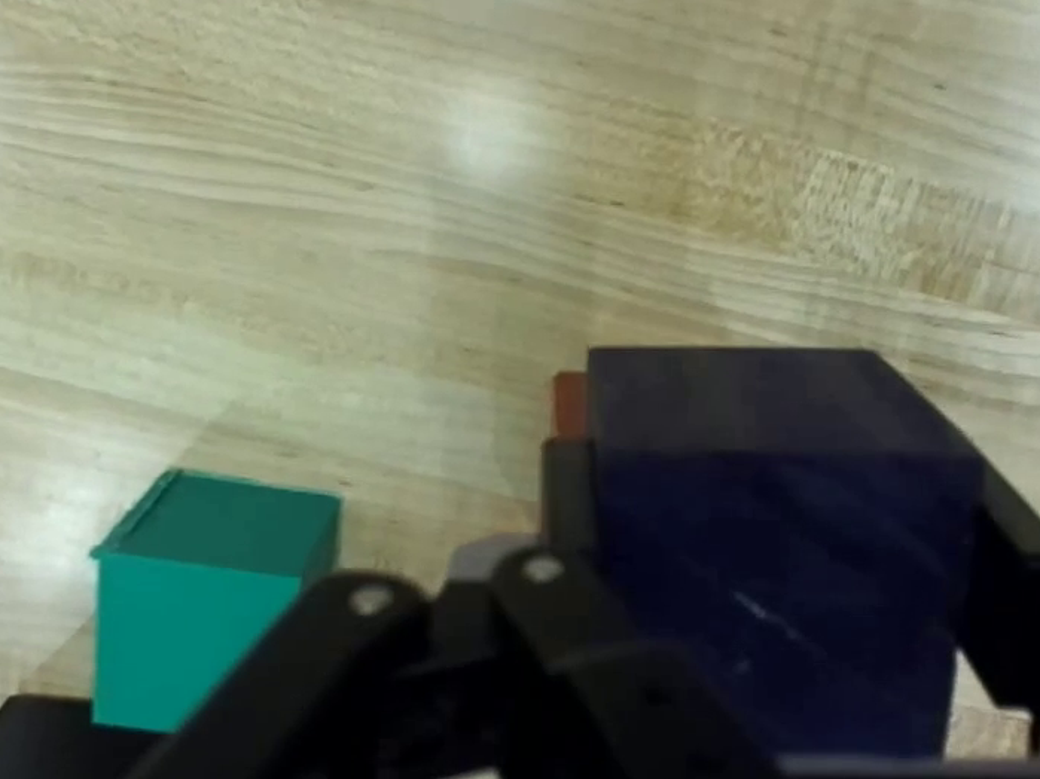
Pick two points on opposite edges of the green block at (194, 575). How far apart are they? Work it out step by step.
Physical size ≈ 5.9 cm
Opposite edges: (95, 678), (279, 488)
Size in pixels = √((279 - 95)² + (678 - 488)²) = 264 px
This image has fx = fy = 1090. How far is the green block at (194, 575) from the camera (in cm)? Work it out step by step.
Depth = focal length × physical size / size in pixels = 1090 × 5.9 / 264 = 24.4 cm
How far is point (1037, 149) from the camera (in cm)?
25.4
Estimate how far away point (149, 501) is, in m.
0.26
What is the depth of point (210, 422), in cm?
27.4
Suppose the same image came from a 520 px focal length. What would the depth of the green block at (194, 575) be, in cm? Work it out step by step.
Depth = focal length × physical size / size in pixels = 520 × 5.9 / 264 = 11.6 cm
